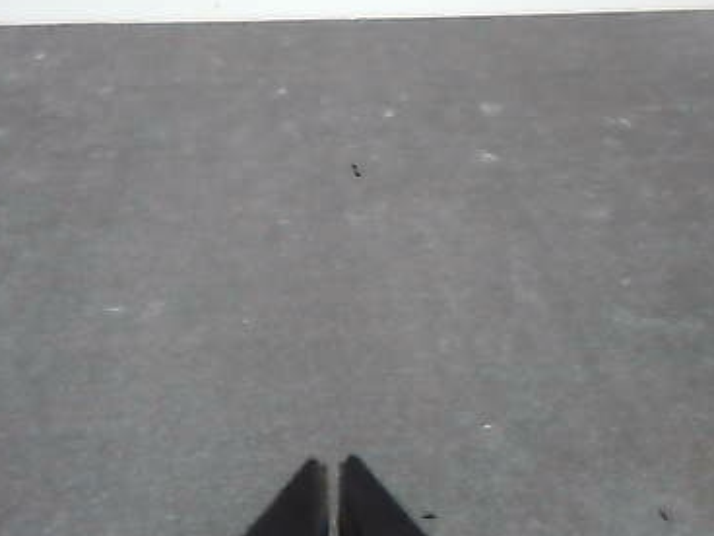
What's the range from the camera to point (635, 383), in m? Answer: Maybe 0.331 metres.
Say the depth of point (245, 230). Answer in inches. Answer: Close to 16.7 inches.
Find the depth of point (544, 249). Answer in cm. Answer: I'd estimate 41.2 centimetres.
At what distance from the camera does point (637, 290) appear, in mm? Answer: Its depth is about 384 millimetres.
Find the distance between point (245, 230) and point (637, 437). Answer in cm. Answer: Just about 20.5 centimetres.
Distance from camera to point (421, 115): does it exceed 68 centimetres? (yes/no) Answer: no
